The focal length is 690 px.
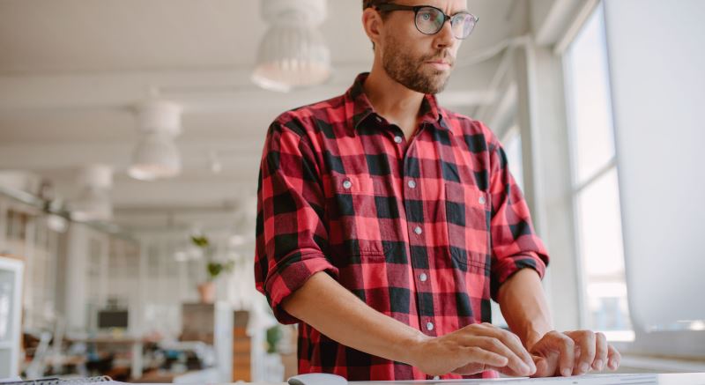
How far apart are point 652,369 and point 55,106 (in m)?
5.78

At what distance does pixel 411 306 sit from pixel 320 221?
22 cm

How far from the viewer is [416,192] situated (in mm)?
1273

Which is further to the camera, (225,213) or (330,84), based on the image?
(225,213)

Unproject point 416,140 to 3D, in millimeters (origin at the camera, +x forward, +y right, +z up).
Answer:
(1337, 124, 101)

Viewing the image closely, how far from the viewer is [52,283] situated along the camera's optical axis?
12.5 meters

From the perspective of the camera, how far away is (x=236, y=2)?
5.14m

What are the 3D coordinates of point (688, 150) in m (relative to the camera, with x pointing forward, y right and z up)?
(1.65, 0.80, 0.10)

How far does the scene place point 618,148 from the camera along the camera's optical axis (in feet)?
5.66

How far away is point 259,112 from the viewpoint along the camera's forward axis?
7.63 m

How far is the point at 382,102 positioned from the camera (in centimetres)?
137

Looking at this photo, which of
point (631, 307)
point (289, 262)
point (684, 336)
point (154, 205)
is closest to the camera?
point (289, 262)

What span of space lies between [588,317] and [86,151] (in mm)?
6677

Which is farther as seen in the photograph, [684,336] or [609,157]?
[609,157]

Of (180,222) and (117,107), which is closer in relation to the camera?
(117,107)

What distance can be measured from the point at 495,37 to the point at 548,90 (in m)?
1.28

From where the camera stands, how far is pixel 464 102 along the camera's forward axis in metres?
6.67

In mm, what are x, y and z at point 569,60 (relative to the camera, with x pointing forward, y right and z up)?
(4543, 1434, 872)

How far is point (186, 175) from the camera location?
10.9 m

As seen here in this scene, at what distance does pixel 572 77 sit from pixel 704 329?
8.31 ft

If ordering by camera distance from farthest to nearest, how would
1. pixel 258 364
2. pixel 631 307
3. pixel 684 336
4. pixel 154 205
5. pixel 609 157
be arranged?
pixel 154 205, pixel 258 364, pixel 609 157, pixel 684 336, pixel 631 307

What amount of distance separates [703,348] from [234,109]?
197 inches

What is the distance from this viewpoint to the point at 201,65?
639 centimetres
